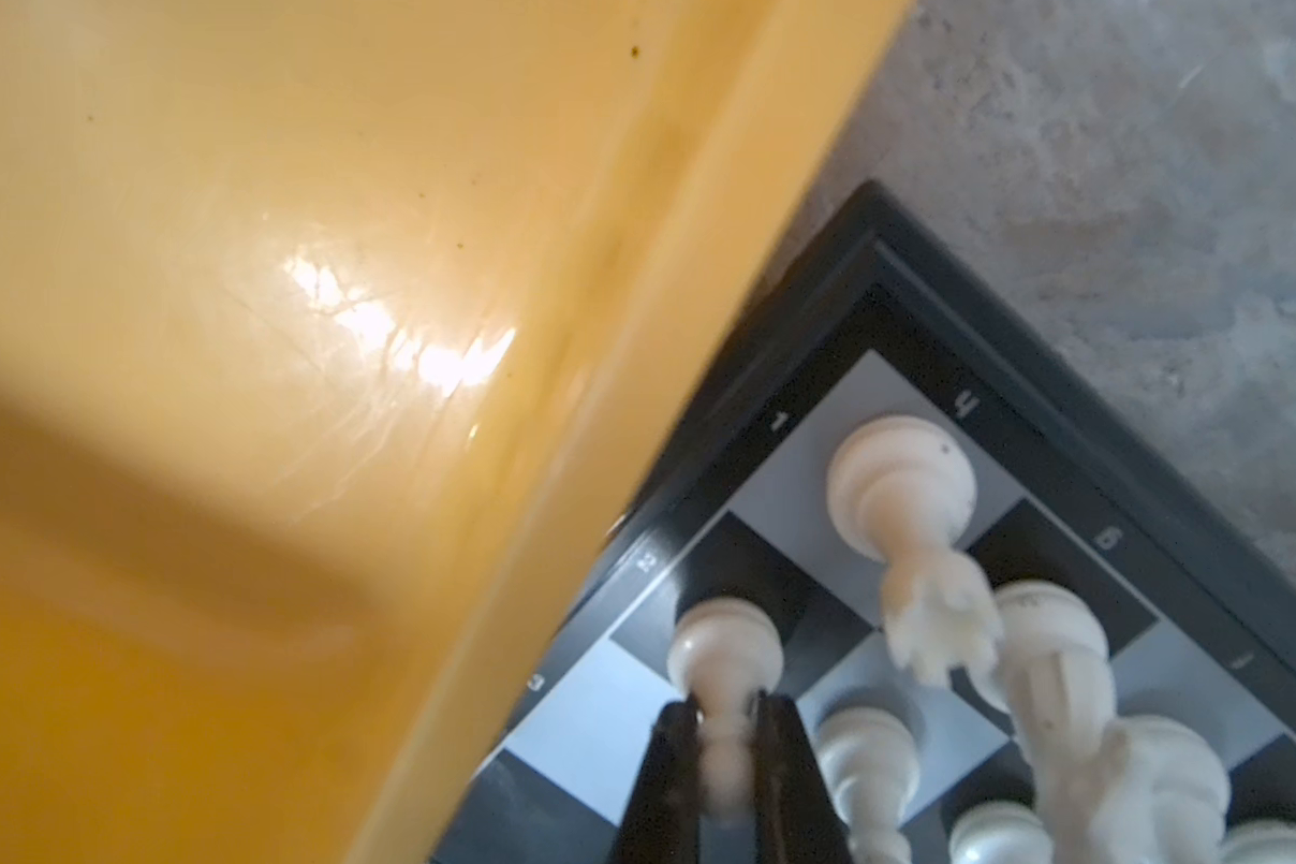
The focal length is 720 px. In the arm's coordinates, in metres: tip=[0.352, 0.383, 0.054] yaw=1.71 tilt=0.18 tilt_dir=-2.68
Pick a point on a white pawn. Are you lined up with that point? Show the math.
White pawn: at (724, 642)
Going straight down, the gripper lands at: (730, 588)
Offset right in the picture ≈ 0.001 m
Offset up in the picture ≈ 0.011 m, ignoring height (the point only appears below the landing spot because of the viewpoint)
Picture right, in the arm's axes = (cos(yaw), sin(yaw)) = (cos(1.71), sin(1.71)) = (-0.139, 0.990)
Picture up, in the arm's axes = (-sin(yaw), cos(yaw)) = (-0.990, -0.139)
Move = offset right × picture right + offset up × picture up = 0.001 × (-0.139, 0.990) + 0.011 × (-0.990, -0.139) = (-0.011, -0.001) m
Target = tip + move = (0.352, 0.383) + (-0.011, -0.001) = (0.341, 0.382) m
Distance to move = √((-0.011)² + (-0.001)²) = 0.011 m
Lined up (within 0.02 m)? 0.011 < 0.02, so yes
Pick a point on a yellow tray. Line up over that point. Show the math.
Yellow tray: at (182, 84)
Going straight down, the gripper lands at: (730, 588)
Offset right in the picture ≈ -0.075 m
Offset up in the picture ≈ 0.078 m
Picture right, in the arm's axes = (cos(yaw), sin(yaw)) = (cos(1.71), sin(1.71)) = (-0.139, 0.990)
Picture up, in the arm's axes = (-sin(yaw), cos(yaw)) = (-0.990, -0.139)
Move = offset right × picture right + offset up × picture up = -0.075 × (-0.139, 0.990) + 0.078 × (-0.990, -0.139) = (-0.067, -0.085) m
Target = tip + move = (0.352, 0.383) + (-0.067, -0.085) = (0.285, 0.298) m
Distance to move = √((-0.067)² + (-0.085)²) = 0.108 m
Lined up before the move (within 0.02 m)? 0.108 ≥ 0.02, so no
